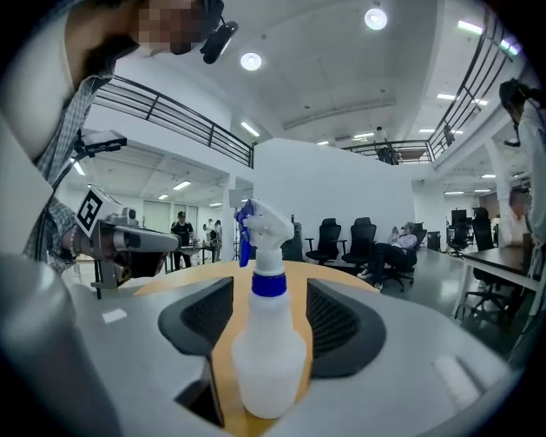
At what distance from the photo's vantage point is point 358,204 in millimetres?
2118

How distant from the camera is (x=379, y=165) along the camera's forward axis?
6.405 ft

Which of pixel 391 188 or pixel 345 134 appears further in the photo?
pixel 345 134

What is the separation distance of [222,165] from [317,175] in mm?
2025

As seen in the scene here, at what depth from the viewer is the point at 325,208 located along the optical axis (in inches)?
94.36

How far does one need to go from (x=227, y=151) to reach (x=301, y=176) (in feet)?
5.977

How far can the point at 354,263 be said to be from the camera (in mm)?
1825

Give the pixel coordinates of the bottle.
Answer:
(270, 345)

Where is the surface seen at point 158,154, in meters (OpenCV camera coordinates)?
(-2.186, -1.230, 1.861)

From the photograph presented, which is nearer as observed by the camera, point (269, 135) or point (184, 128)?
point (184, 128)

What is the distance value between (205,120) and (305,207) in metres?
2.841

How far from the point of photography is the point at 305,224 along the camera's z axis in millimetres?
2565

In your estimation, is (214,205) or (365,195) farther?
(214,205)

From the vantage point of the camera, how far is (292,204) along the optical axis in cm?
272.7

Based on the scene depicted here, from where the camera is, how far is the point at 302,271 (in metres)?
0.672

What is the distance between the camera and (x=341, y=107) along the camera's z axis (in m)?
3.137

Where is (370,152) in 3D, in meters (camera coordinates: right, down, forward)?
(2.706, -1.832, 2.922)

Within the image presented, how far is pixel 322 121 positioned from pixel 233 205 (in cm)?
424.1
